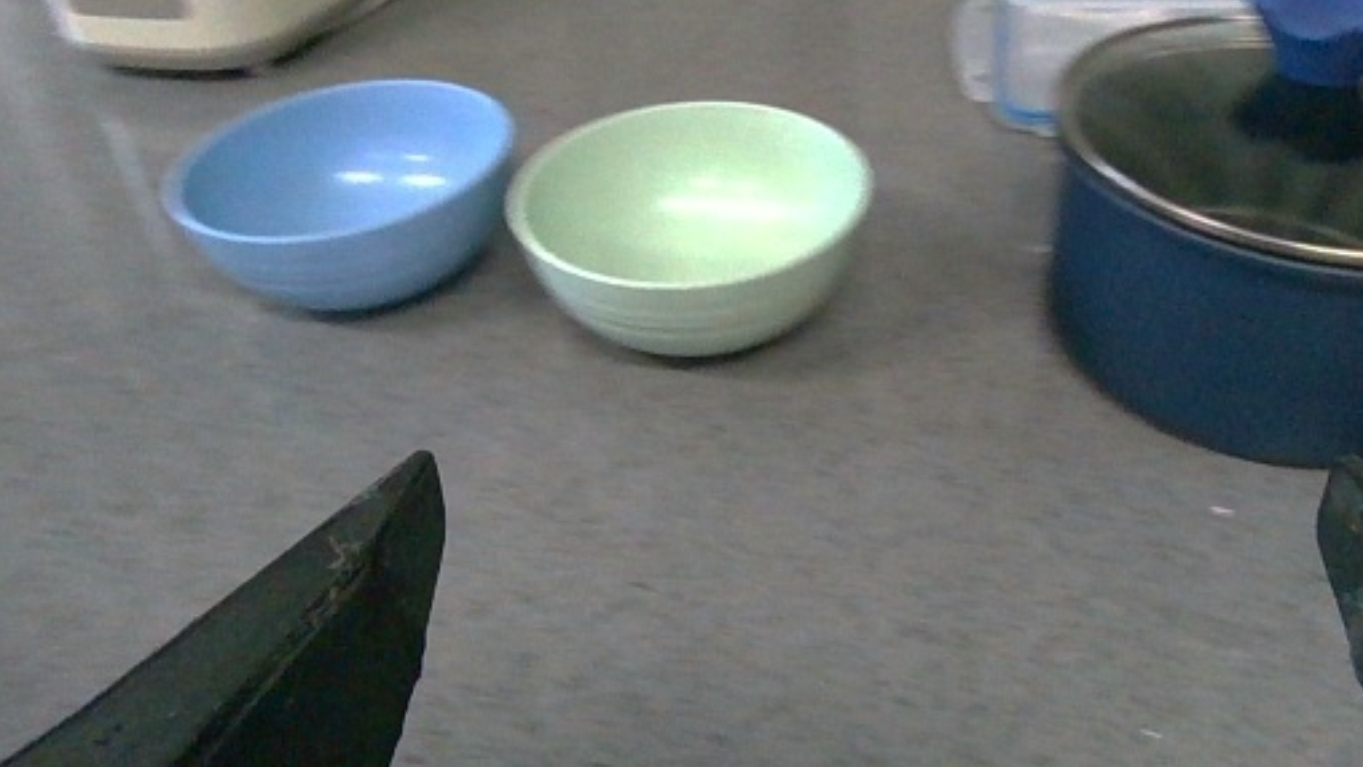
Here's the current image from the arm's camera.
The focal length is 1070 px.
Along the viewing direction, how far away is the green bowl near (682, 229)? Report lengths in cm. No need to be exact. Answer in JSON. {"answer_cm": 45}
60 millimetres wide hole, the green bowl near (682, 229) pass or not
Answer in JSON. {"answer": false}
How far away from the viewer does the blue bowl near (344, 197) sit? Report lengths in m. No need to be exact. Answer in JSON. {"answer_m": 0.48}
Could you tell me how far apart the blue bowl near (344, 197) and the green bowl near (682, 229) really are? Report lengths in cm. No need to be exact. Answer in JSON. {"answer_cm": 16}
